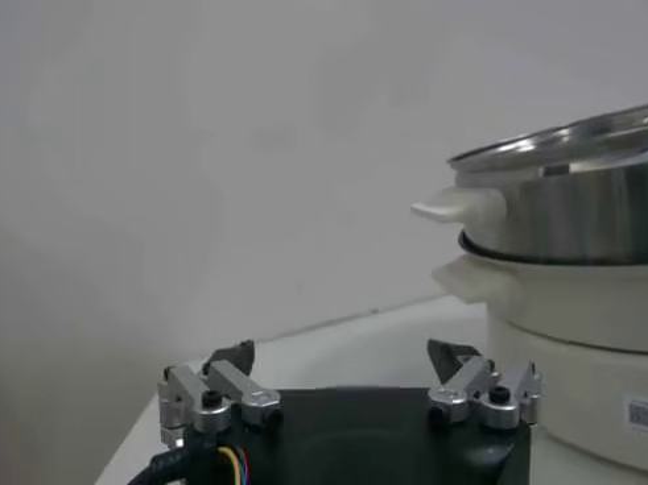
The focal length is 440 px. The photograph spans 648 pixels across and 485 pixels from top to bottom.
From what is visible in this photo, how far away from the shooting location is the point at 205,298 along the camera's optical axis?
679mm

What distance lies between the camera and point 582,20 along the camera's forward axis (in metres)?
0.635

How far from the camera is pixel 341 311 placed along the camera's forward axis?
691 mm

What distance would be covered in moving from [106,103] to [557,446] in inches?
26.44

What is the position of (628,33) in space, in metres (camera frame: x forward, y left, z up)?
(0.641, -0.443, 0.304)

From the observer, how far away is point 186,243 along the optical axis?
663mm

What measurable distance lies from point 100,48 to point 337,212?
1.346ft

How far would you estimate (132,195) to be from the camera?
25.46 inches

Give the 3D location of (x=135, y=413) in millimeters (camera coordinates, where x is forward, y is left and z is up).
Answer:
(708, 313, -283)

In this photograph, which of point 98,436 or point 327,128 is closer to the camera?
point 327,128

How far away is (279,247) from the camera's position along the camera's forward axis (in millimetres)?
670

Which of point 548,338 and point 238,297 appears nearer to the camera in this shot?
point 548,338

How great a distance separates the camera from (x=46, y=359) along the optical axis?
684 mm

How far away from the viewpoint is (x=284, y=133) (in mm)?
642

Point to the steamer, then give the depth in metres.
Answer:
(606, 310), 0.256 metres

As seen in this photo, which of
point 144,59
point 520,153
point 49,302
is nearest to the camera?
point 520,153

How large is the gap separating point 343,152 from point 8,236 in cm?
52.4

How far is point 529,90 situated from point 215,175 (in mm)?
482
